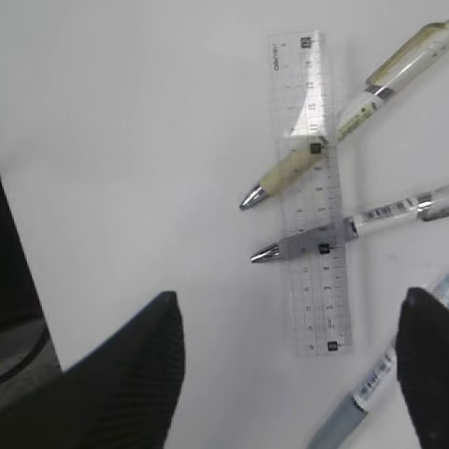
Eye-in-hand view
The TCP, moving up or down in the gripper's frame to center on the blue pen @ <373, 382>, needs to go 4.2 in down.
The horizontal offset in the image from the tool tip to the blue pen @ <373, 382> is 1.8 in to the right.
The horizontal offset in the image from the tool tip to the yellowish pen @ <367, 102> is 1.6 in to the right.
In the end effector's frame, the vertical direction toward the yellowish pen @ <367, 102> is up.
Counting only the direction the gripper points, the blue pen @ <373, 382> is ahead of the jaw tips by 3.0 in.
